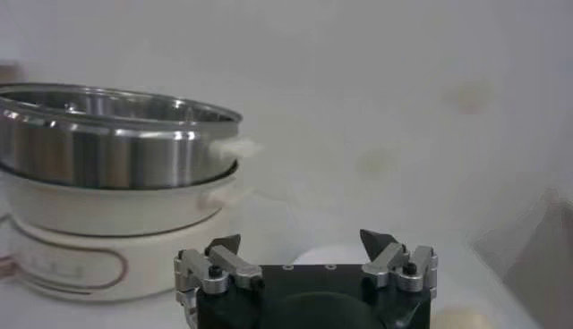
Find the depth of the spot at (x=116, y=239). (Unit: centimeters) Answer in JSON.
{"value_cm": 31.5}
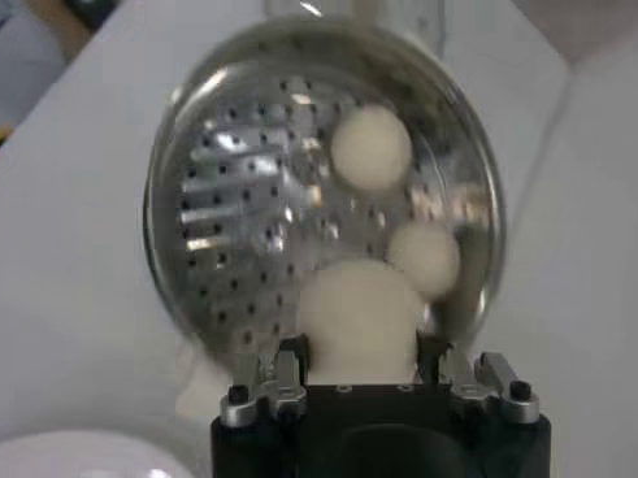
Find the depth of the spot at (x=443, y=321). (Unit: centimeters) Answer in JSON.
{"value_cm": 37.0}
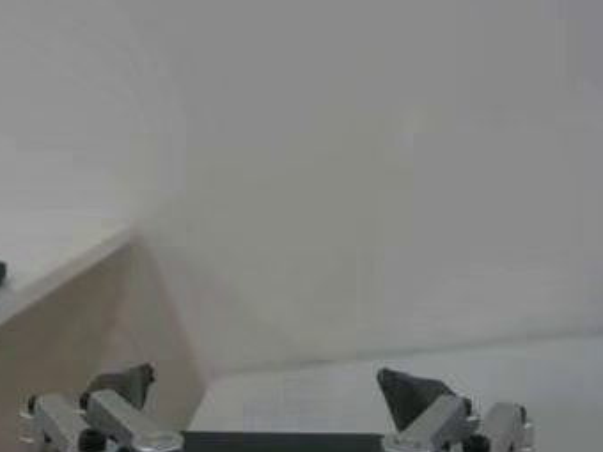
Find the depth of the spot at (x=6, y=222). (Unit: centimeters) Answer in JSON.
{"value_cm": 70.3}
